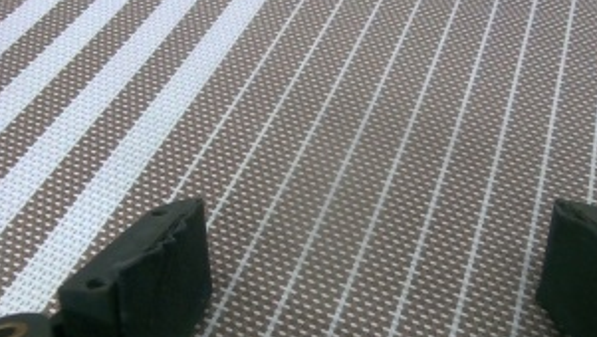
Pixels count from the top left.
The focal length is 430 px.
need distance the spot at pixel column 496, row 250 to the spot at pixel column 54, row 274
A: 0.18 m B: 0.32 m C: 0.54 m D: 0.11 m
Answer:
D: 0.11 m
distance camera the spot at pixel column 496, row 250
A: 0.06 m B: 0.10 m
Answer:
B: 0.10 m
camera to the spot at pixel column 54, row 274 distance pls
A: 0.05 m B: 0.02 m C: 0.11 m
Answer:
C: 0.11 m
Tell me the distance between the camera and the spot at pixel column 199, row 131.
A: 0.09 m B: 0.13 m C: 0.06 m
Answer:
B: 0.13 m
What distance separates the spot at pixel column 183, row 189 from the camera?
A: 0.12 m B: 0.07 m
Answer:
A: 0.12 m
